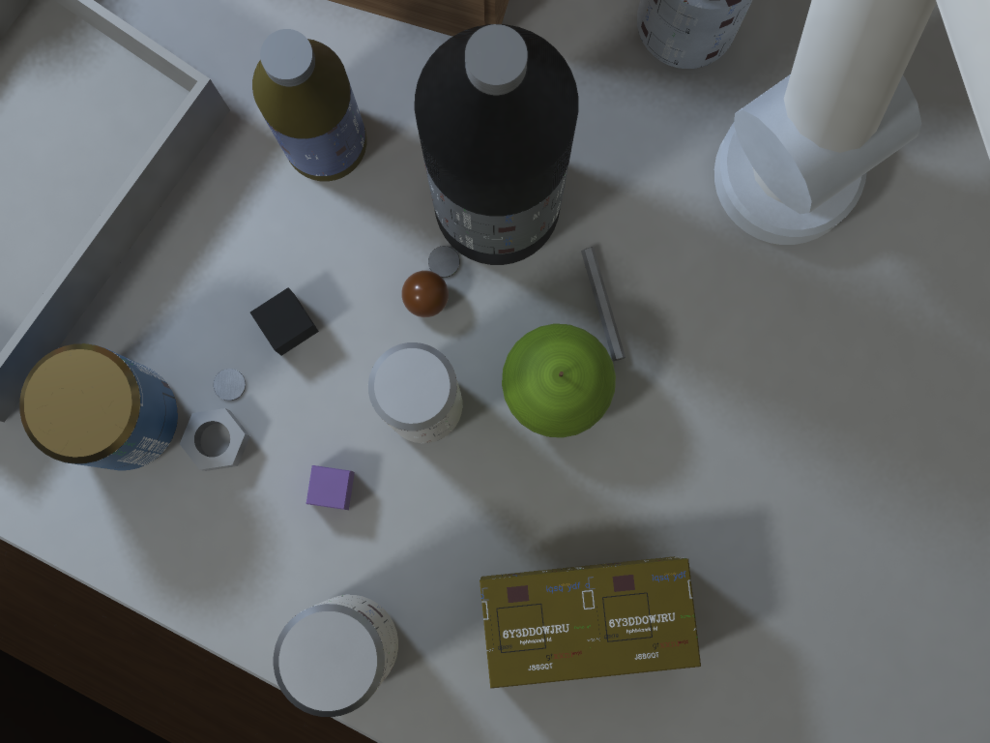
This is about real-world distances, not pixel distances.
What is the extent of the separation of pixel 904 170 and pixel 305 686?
53.7cm

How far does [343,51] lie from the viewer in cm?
99.5

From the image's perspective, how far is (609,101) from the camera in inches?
39.00

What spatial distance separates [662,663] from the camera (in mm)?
877

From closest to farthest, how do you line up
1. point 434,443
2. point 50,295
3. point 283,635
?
point 283,635
point 50,295
point 434,443

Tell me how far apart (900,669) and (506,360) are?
1.108 ft

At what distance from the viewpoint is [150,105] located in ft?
3.24

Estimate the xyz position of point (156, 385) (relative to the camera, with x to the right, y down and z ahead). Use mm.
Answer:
(-221, 9, 917)

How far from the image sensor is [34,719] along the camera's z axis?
56.43 inches

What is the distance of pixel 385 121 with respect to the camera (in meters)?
0.99

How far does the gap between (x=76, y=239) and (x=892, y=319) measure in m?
0.57

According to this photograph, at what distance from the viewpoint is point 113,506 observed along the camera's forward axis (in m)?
0.96

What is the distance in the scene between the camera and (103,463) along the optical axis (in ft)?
2.89

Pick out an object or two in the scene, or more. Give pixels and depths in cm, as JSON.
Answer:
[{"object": "can", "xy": [416, 392], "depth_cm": 83.4}, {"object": "nut", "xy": [196, 431], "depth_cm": 94.8}]

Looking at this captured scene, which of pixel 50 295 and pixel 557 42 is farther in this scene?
pixel 557 42

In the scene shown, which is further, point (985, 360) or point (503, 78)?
point (985, 360)

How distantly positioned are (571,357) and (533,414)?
4.5cm

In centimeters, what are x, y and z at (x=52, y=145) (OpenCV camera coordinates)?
(-31.0, -15.8, 98.5)
